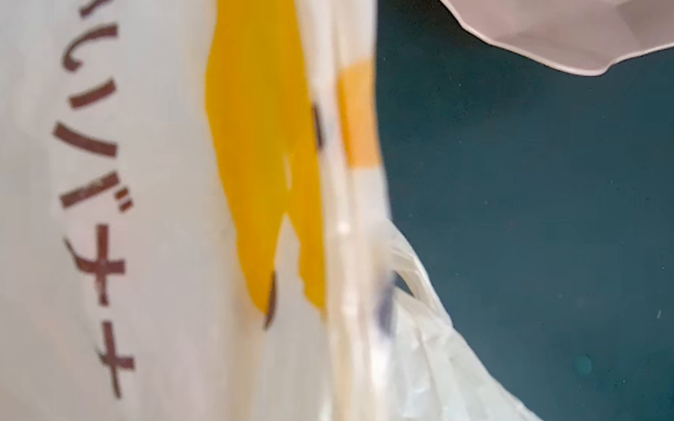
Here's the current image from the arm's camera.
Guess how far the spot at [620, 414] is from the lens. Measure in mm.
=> 370 millimetres
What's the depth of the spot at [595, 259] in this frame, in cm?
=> 37.6 centimetres
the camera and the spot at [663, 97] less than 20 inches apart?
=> yes
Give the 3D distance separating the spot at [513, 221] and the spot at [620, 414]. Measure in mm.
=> 131 millimetres
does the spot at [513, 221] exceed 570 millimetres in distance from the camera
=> no
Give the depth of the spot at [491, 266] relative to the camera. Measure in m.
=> 0.349 metres
